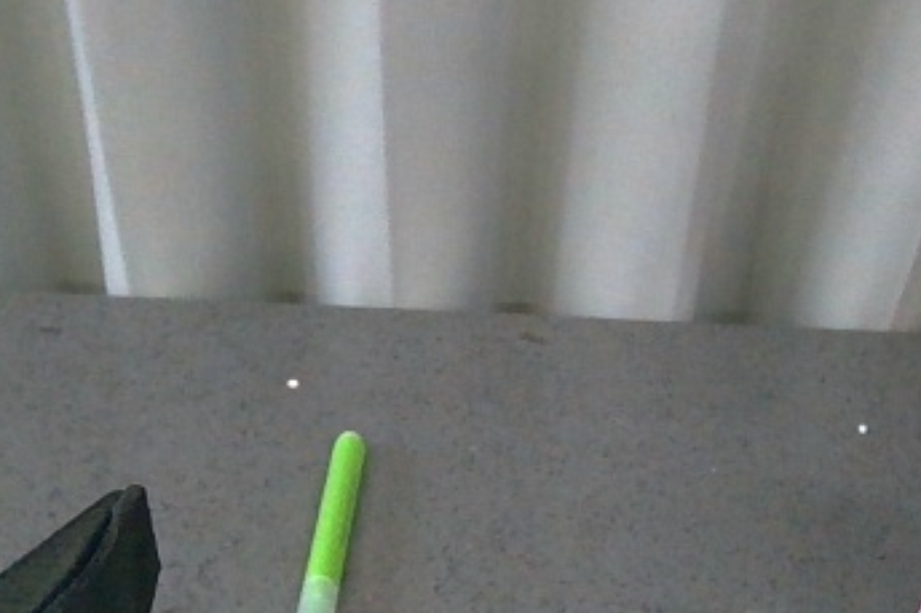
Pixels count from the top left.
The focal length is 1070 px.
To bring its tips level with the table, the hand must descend 27.8 cm.
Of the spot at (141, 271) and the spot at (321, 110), the spot at (141, 271) is lower.
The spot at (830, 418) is 0.0 cm above the table.
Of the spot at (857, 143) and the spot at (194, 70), the spot at (194, 70) is higher.
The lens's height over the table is 34.9 cm.
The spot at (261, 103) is 11.8 cm above the table.
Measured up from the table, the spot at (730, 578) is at 0.0 cm.
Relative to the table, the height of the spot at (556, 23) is 17.6 cm.
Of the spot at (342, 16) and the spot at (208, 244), the spot at (208, 244) is lower.
